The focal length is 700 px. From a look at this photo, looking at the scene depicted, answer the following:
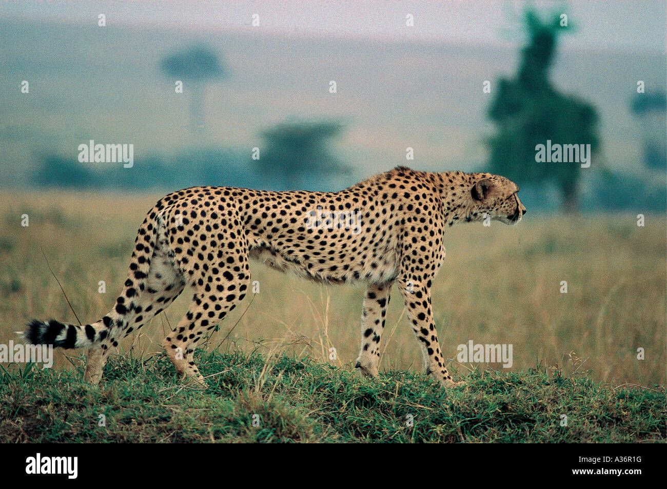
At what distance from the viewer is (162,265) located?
16.2 ft

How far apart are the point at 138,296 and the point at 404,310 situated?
6.59 feet

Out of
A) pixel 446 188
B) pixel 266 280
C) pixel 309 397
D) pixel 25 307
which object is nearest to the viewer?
pixel 309 397

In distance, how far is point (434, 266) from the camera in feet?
17.6

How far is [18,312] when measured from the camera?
7.88 meters

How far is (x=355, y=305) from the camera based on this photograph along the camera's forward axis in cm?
994

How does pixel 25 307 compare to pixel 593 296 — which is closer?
pixel 25 307

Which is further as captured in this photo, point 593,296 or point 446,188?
point 593,296

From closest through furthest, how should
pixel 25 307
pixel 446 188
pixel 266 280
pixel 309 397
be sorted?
pixel 309 397 < pixel 446 188 < pixel 25 307 < pixel 266 280

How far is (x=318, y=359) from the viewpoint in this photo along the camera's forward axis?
5406 mm

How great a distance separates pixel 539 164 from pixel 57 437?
1987 centimetres

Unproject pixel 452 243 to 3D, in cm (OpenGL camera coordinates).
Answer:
(252, 2, -1480)

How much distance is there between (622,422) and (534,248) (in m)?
9.07

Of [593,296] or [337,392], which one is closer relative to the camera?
[337,392]

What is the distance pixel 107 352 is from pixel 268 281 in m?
5.53

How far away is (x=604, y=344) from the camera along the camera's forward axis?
320 inches

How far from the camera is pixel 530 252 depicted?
1347 centimetres

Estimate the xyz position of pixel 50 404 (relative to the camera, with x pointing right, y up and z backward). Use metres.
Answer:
(-1.79, -1.01, -4.41)

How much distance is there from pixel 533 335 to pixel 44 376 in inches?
234

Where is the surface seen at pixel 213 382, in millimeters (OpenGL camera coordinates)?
(-833, -960, -4852)

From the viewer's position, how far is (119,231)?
12.8 meters

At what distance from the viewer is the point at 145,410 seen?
436 centimetres

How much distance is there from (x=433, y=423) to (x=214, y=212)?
2.05 metres
